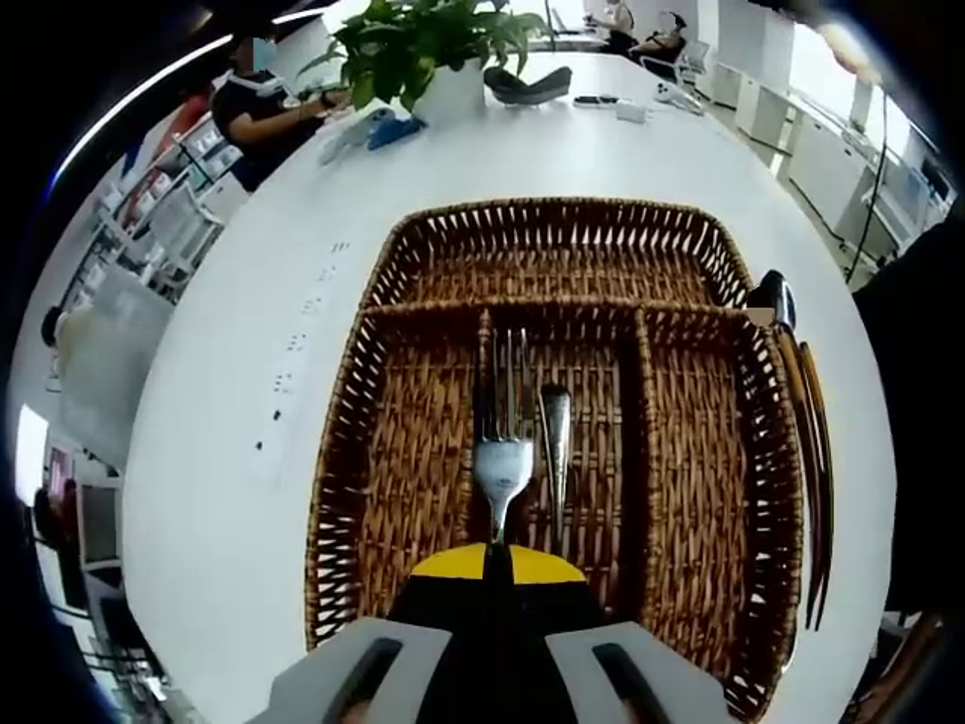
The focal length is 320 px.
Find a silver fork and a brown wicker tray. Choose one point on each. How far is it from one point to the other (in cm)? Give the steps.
Silver fork: pixel (504, 423), depth ≈ 13.2 cm
Brown wicker tray: pixel (682, 527), depth ≈ 14.7 cm
Difference in the image plane ≈ 11.9 cm
Depth difference = 14.7 - 13.2 = 1.5 cm
Distance = sqrt(difference in the image plane^2 + depth difference^2) = sqrt(11.9^2 + 1.5^2) = 12.0 cm
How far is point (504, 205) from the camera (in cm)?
20.5
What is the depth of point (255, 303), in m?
0.30
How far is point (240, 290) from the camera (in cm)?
33.2
